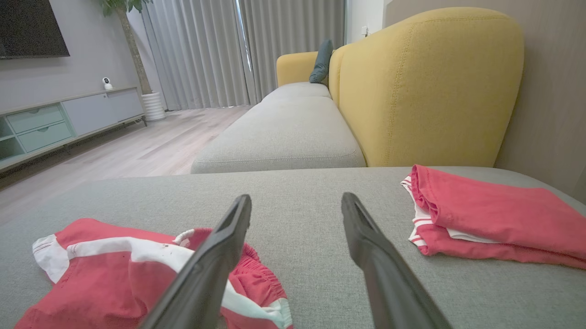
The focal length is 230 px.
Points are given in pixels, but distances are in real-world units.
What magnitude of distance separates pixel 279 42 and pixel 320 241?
379.2 centimetres

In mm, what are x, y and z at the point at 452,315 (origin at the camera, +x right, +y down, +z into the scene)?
(139, 116, 192)

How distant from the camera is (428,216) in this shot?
11.34 inches

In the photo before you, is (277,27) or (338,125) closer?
(338,125)

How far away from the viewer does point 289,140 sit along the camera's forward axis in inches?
28.68

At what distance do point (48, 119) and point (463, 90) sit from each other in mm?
2772

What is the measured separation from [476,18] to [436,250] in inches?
20.32

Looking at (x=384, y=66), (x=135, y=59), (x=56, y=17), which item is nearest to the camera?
(x=384, y=66)

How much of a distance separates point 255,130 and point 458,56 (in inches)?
24.31

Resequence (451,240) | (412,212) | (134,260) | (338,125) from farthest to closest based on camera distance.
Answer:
1. (338,125)
2. (412,212)
3. (451,240)
4. (134,260)

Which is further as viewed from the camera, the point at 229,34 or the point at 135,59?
the point at 229,34

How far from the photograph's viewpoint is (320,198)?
361mm

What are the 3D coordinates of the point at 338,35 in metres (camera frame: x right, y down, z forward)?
(0.655, -2.154, 3.244)

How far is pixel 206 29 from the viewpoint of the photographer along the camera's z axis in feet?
11.043

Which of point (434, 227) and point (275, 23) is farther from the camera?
point (275, 23)

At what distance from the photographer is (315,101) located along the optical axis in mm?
1349

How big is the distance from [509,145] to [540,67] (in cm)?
17.5

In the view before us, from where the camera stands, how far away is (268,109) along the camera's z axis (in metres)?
1.180

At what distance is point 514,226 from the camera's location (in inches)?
9.49

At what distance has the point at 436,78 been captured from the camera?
1.580 ft

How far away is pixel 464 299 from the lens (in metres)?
0.204

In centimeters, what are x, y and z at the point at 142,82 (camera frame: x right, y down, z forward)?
(-208.1, -139.5, 304.4)

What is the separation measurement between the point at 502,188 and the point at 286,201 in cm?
31.1
